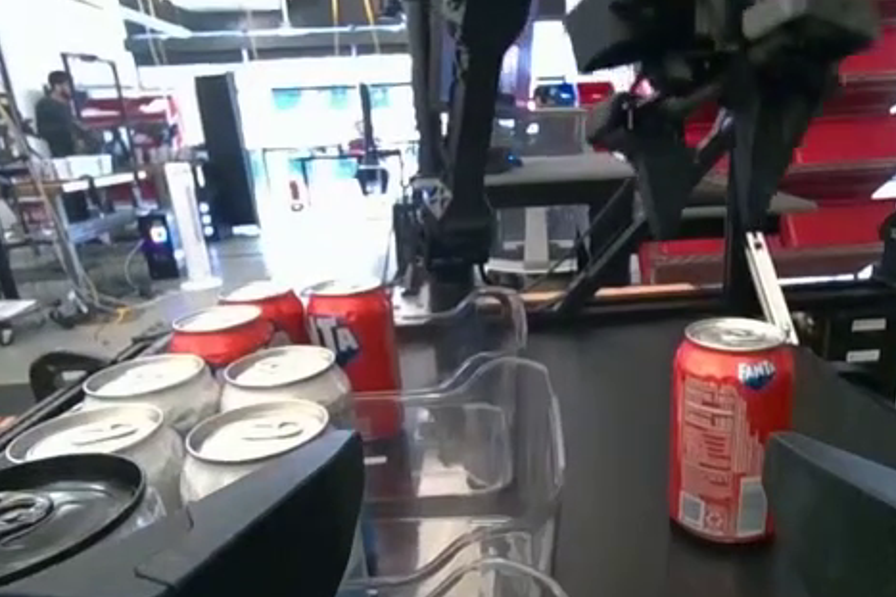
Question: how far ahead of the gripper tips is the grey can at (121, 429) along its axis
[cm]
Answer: around 13.5 centimeters

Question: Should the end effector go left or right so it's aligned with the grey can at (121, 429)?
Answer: left

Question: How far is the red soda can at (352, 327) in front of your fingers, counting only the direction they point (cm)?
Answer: around 34.0 centimeters

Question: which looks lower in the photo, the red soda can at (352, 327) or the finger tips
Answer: the finger tips

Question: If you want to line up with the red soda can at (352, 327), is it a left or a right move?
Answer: left

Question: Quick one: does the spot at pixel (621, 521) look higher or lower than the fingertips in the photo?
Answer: lower

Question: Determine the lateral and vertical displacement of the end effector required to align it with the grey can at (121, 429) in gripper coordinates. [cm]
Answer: 17.9 centimeters left, 6.6 centimeters down

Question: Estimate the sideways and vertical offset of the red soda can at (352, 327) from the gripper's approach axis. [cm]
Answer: 13.7 centimeters left, 8.9 centimeters down

